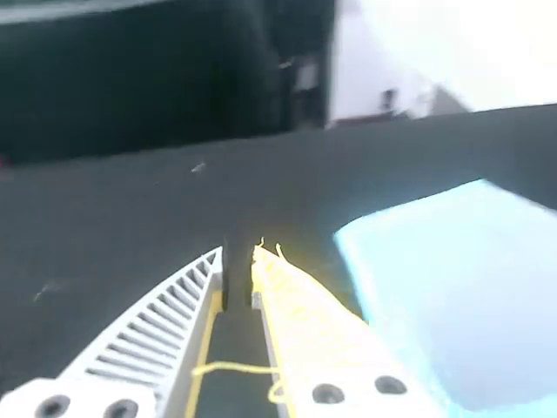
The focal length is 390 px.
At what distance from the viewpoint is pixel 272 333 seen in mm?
95

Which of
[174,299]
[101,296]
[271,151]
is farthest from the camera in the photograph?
[271,151]

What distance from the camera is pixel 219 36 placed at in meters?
0.505

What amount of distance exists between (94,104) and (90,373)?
0.527 meters

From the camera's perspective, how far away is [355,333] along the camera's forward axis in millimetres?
92

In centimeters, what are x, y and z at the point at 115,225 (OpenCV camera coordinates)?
(-14.2, 2.1, 36.6)

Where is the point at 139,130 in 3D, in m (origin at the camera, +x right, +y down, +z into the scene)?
(-0.183, -0.103, 0.563)

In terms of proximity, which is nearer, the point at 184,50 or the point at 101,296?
the point at 101,296

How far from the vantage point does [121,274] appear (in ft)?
1.030

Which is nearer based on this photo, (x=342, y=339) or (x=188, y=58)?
(x=342, y=339)

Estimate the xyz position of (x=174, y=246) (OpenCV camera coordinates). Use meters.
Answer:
(-0.080, 0.036, 0.335)

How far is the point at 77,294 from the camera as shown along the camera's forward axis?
0.300 m

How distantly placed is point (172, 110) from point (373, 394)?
526mm

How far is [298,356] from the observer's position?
86 millimetres

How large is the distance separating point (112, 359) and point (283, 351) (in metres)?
0.037

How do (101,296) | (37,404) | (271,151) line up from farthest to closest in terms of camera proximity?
(271,151), (101,296), (37,404)

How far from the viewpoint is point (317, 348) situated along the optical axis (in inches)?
3.46

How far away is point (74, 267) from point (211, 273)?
0.253 metres

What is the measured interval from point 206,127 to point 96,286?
323 mm

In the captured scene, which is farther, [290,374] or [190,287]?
[190,287]

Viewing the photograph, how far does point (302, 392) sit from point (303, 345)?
0.016 meters

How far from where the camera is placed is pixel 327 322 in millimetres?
96

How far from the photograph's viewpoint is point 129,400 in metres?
0.070
